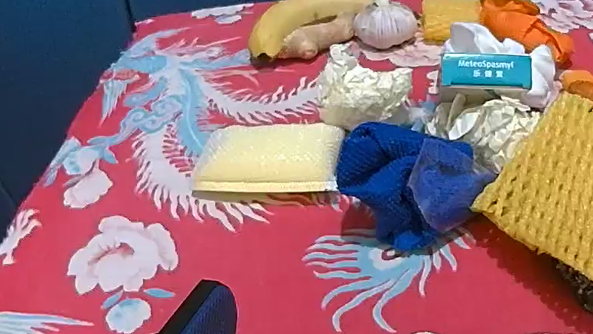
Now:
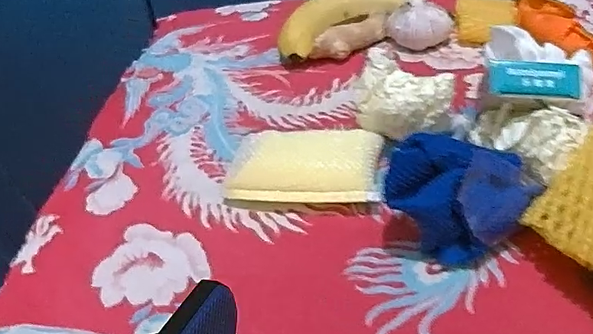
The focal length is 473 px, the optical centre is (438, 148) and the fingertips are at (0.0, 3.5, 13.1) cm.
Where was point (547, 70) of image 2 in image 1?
[498, 61]
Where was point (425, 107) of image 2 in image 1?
[382, 101]
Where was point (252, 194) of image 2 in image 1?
[219, 185]
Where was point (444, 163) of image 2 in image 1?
[394, 150]
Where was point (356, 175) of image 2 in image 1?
[315, 166]
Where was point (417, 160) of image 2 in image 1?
[368, 148]
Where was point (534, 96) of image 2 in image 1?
[484, 86]
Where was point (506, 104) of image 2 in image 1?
[458, 95]
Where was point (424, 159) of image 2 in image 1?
[375, 147]
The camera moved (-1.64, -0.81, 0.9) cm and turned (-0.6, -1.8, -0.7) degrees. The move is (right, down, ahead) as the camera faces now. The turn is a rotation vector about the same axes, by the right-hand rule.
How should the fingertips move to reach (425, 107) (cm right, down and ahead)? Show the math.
Same point in image 1: (382, 101)
Lens distortion: small
With the camera's turn undone = (382, 101) rotated by (0.6, 1.8, 0.7) degrees = (398, 96)
Parallax in x = 398 − 425 = -27 px
Pixels from centre = 398 − 438 = -40 px
Depth = (focal length × move right − pixels from centre × move ahead) / parallax = (473 × (-1.64) − (-40) × 0.9) / (-27) = (-775.72 − (-36)) / (-27) = -739.72 / (-27) = 27.4 cm
Right of the camera = (x − centre x) × depth / focal length = (425 − 438) × 27.4 / 473 = -0.8 cm
Down from the camera = (y − centre y) × depth / focal length = (107 − 148) × 27.4 / 473 = -2.4 cm
Offset = (right, down, depth) − fingertips = (-0.8, -2.4, 27.4) − (0.0, 3.5, 13.1) = (-0.8, -5.9, 14.3) cm
If I closed now, would that point be between the fingertips? no
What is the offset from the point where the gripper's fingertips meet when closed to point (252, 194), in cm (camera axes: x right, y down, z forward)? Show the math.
Same point in image 1: (219, 185)
Lens distortion: large, but it has little effect on this depth
With the camera's turn undone = (219, 185) rotated by (0.6, 1.8, 0.7) degrees = (237, 177)
Parallax in y = 177 − 194 = -17 px
Pixels from centre = 177 − 148 = 29 px
Depth = (focal length × move down − pixels from centre × move ahead) / parallax = (473 × (-0.81) − 29 × 0.9) / (-17) = (-383.13 − 26.1) / (-17) = -409.23 / (-17) = 24.1 cm
Right of the camera ≈ -10.0 cm
Down from the camera ≈ 2.5 cm
Offset = (right, down, depth) − fingertips = (-10.0, 2.5, 24.1) − (0.0, 3.5, 13.1) = (-10.0, -1.0, 11.0) cm
If I closed now, would that point be between the fingertips? no
